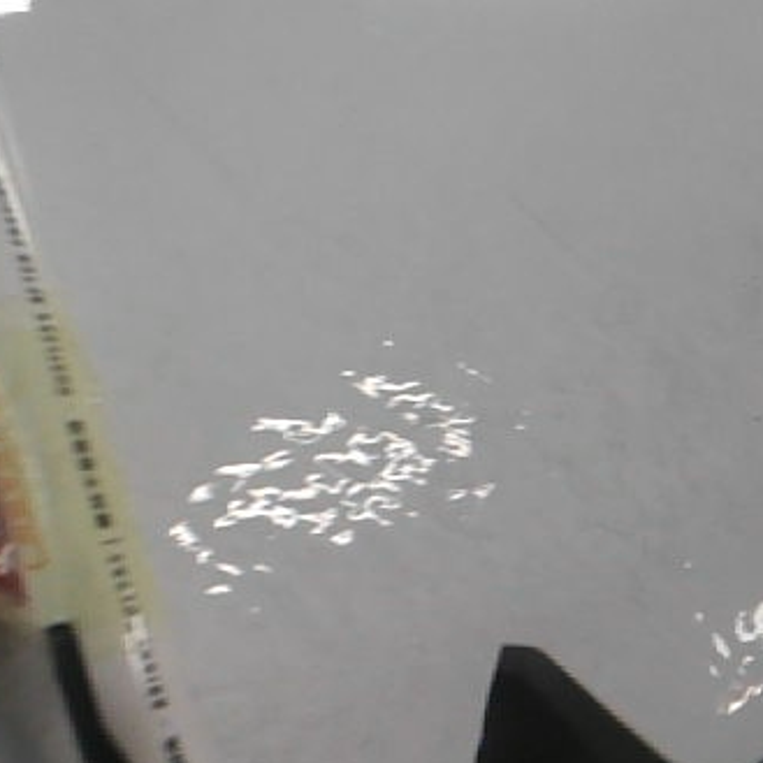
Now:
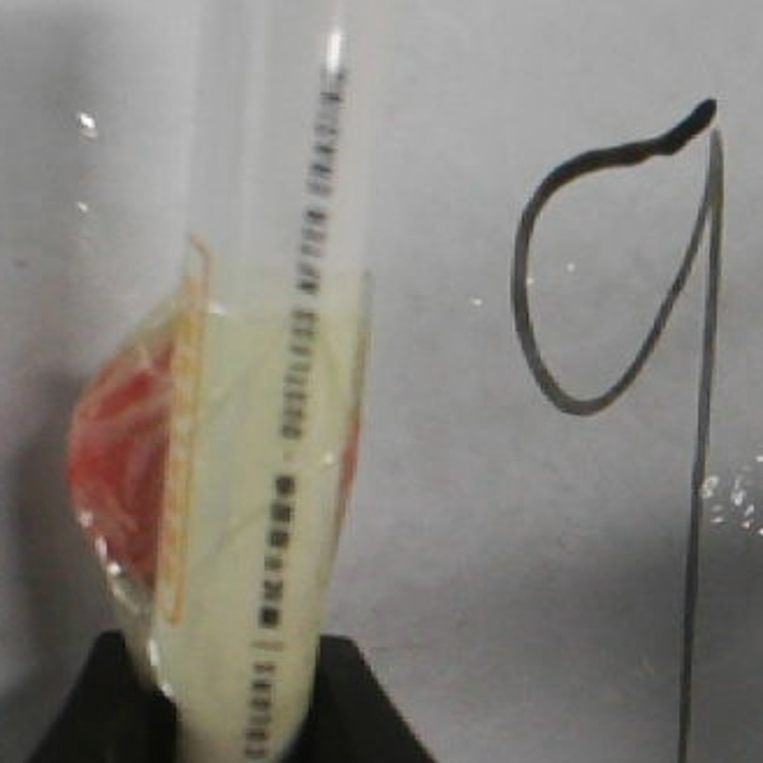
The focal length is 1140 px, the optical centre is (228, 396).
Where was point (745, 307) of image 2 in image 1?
[493, 416]
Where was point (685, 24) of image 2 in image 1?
[354, 231]
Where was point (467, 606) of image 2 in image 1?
[364, 724]
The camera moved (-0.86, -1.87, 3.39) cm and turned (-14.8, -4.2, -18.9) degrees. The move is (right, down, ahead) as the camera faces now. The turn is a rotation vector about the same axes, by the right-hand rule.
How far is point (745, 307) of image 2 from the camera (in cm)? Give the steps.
Match in image 1: (493, 416)
Lens distortion: small
Without the rotation = (493, 416) rotated by (14.8, 4.2, 18.9) degrees = (615, 223)
Parallax in x = 615 - 745 = -130 px
Pixels from centre = 615 - 228 = 387 px
Depth = (focal length × move right - pixels from centre × move ahead) / parallax = (1140 × (-0.86) - 387 × 3.39) / (-130) = (-980.4 - 1311.93) / (-130) = -2292.33 / (-130) = 17.6 cm
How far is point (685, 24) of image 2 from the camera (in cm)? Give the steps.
Match in image 1: (354, 231)
Lens distortion: small
Without the rotation = (354, 231) rotated by (14.8, 4.2, 18.9) degrees = (552, -17)
Parallax in x = 552 - 685 = -133 px
Pixels from centre = 552 - 228 = 324 px
Depth = (focal length × move right - pixels from centre × move ahead) / parallax = (1140 × (-0.86) - 324 × 3.39) / (-133) = (-980.4 - 1098.36) / (-133) = -2078.76 / (-133) = 15.6 cm
